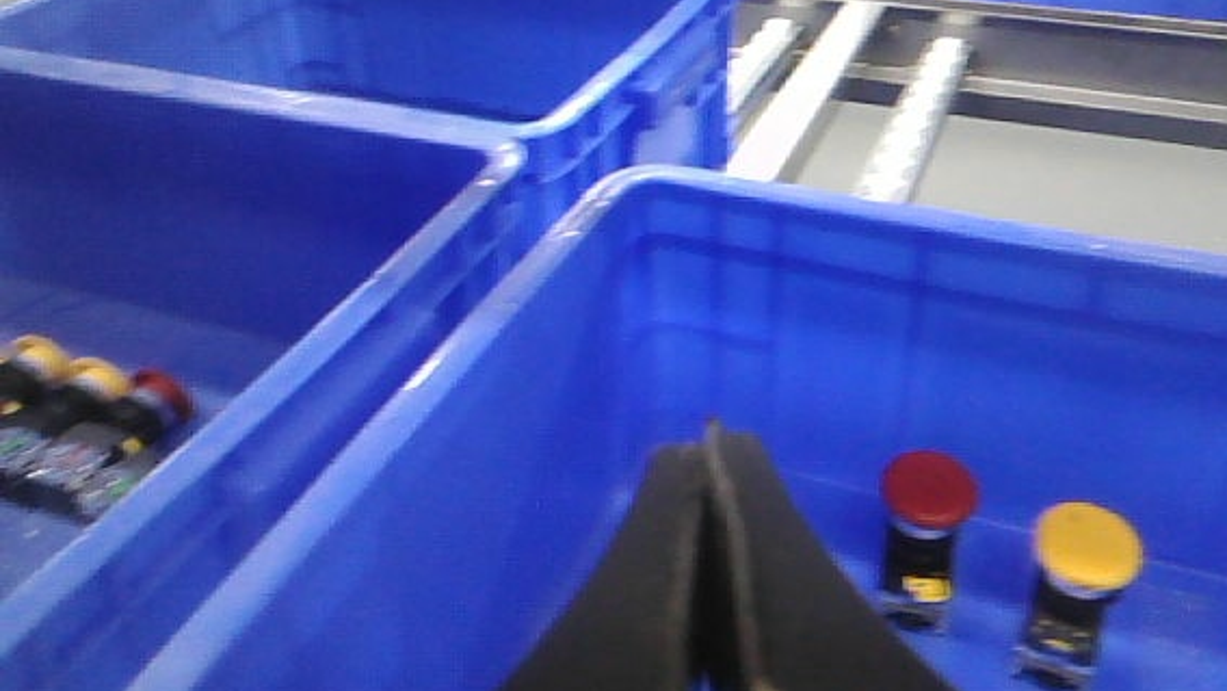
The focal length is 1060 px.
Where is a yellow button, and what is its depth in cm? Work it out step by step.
Pixel: (1089, 546)
Edges: (1035, 546), (1141, 546)
Span in the image = 1141 - 1035 = 106 px
Real span ~ 3.5 cm
Depth = focal length * real span / span in the image = 1060 * 3.5 / 106 = 35.0 cm
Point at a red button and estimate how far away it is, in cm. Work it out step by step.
Pixel: (925, 486)
Edges: (881, 490), (977, 490)
Span in the image = 977 - 881 = 96 px
Real span ~ 3.5 cm
Depth = focal length * real span / span in the image = 1060 * 3.5 / 96 = 38.6 cm
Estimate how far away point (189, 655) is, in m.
0.239
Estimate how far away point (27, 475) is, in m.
0.459
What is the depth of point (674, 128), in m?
0.619
